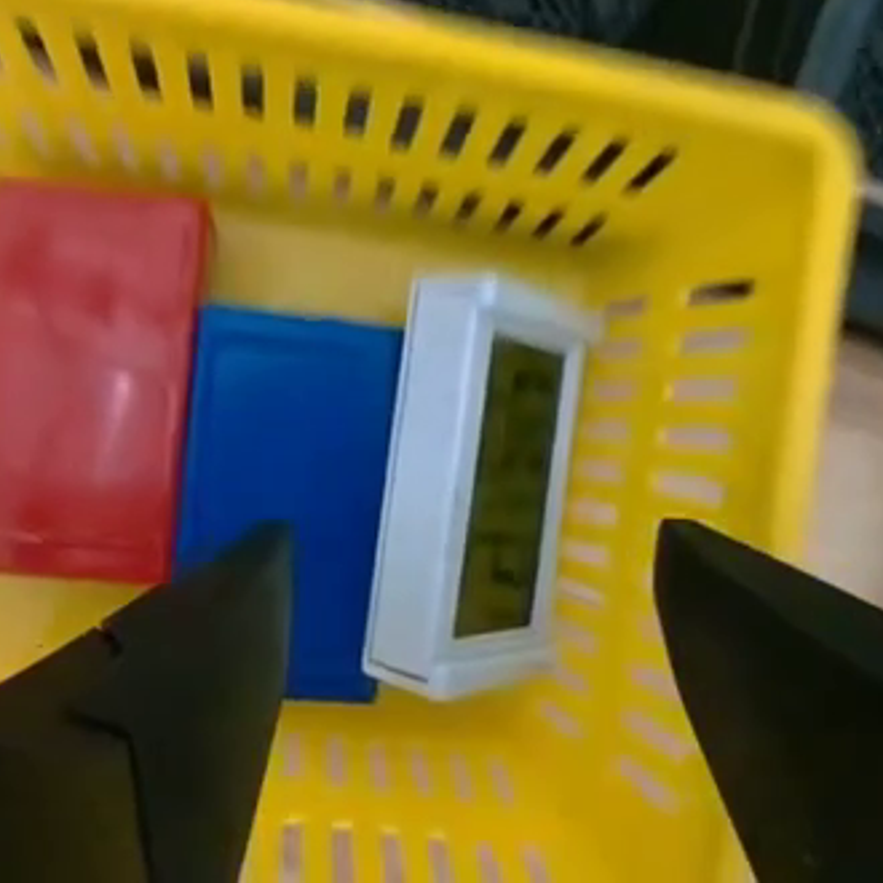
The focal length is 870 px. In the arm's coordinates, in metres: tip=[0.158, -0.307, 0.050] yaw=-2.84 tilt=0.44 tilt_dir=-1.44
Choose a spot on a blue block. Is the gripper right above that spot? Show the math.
Blue block: at (292, 466)
Where the gripper would land: (448, 537)
Offset right in the picture ≈ -0.024 m
Offset up in the picture ≈ 0.011 m
Picture right, in the arm's axes = (cos(yaw), sin(yaw)) = (cos(-2.84), sin(-2.84)) = (-0.955, -0.297)
Picture up, in the arm's axes = (-sin(yaw), cos(yaw)) = (0.297, -0.955)
Move = offset right × picture right + offset up × picture up = -0.024 × (-0.955, -0.297) + 0.011 × (0.297, -0.955) = (0.026, -0.003) m
New position = tip + move = (0.158, -0.307) + (0.026, -0.003) = (0.184, -0.310) m
Distance to move = √(0.026² + (-0.003)²) = 0.026 m
Lined up (within 0.02 m)? 0.026 ≥ 0.02, so no
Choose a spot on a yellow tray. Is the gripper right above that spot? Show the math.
Yellow tray: at (330, 54)
Where the gripper would land: (448, 537)
Offset right in the picture ≈ -0.019 m
Offset up in the picture ≈ 0.061 m
Picture right, in the arm's axes = (cos(yaw), sin(yaw)) = (cos(-2.84), sin(-2.84)) = (-0.955, -0.297)
Picture up, in the arm's axes = (-sin(yaw), cos(yaw)) = (0.297, -0.955)
Move = offset right × picture right + offset up × picture up = -0.019 × (-0.955, -0.297) + 0.061 × (0.297, -0.955) = (0.036, -0.053) m
New position = tip + move = (0.158, -0.307) + (0.036, -0.053) = (0.194, -0.360) m
Distance to move = √(0.036² + (-0.053)²) = 0.064 m
Lined up (within 0.02 m)? 0.064 ≥ 0.02, so no
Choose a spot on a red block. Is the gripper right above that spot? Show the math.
Red block: at (78, 378)
Where the gripper would land: (448, 537)
Offset right in the picture ≈ -0.057 m
Offset up in the picture ≈ 0.024 m
Picture right, in the arm's axes = (cos(yaw), sin(yaw)) = (cos(-2.84), sin(-2.84)) = (-0.955, -0.297)
Picture up, in the arm's axes = (-sin(yaw), cos(yaw)) = (0.297, -0.955)
Move = offset right × picture right + offset up × picture up = -0.057 × (-0.955, -0.297) + 0.024 × (0.297, -0.955) = (0.062, -0.006) m
New position = tip + move = (0.158, -0.307) + (0.062, -0.006) = (0.220, -0.313) m
Distance to move = √(0.062² + (-0.006)²) = 0.062 m
Lined up (within 0.02 m)? 0.062 ≥ 0.02, so no
